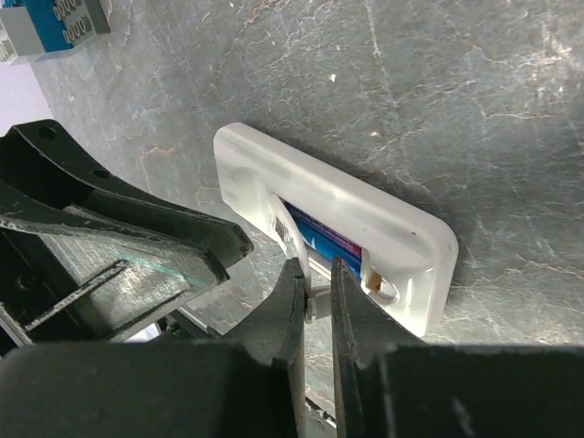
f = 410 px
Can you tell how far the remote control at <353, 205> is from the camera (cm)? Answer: 14.8cm
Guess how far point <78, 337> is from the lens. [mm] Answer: 166mm
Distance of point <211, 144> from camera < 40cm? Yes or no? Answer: yes
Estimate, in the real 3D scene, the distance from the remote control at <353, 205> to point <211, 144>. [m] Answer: 0.123m
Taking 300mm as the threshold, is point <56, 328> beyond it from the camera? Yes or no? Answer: no
